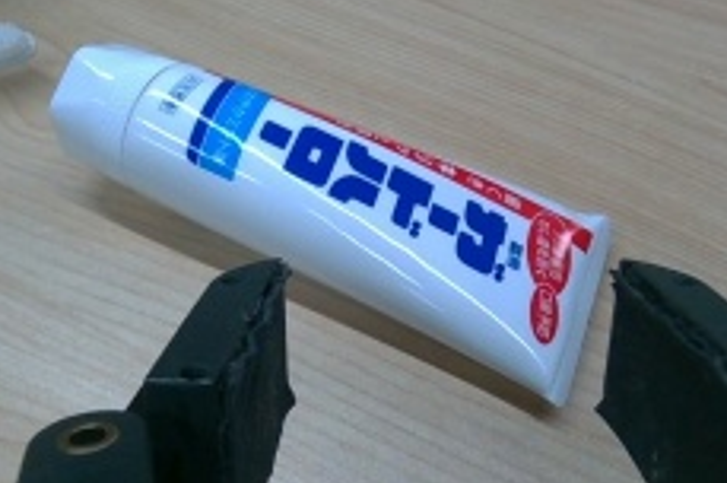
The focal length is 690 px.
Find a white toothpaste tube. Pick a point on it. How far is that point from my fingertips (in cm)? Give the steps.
Where the fingertips would meet: at (443, 306), depth ≈ 11.2 cm
White toothpaste tube: at (420, 236), depth ≈ 17.2 cm
Forward = object depth - fingertip depth = 17.2 - 11.2 = 6.0 cm
Right of the fingertips ≈ -0.1 cm
Down from the fingertips ≈ -1.4 cm
Straight-line distance = √(forward² + right² + down²) = √(6.0² + (-0.1)² + (-1.4)²) = 6.2 cm
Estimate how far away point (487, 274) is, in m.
0.17
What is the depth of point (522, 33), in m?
0.26
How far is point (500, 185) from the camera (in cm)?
18.7
